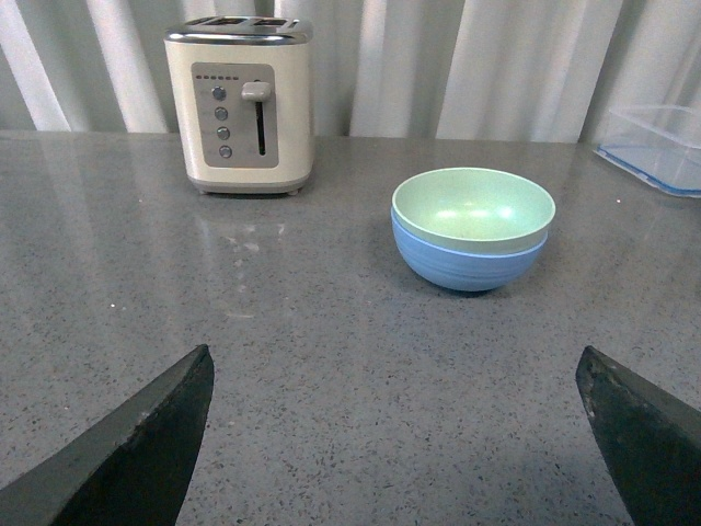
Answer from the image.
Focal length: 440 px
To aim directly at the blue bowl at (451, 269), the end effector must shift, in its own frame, down.
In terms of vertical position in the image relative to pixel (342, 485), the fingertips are further up.
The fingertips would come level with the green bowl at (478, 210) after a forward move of 33.6 cm.
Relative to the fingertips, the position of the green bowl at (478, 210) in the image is higher.
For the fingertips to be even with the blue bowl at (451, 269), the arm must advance 22.7 cm.
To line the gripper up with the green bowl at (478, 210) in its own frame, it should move 12.2 cm to the right and 10.1 cm down.
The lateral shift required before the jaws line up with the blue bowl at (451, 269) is 7.3 cm to the right.
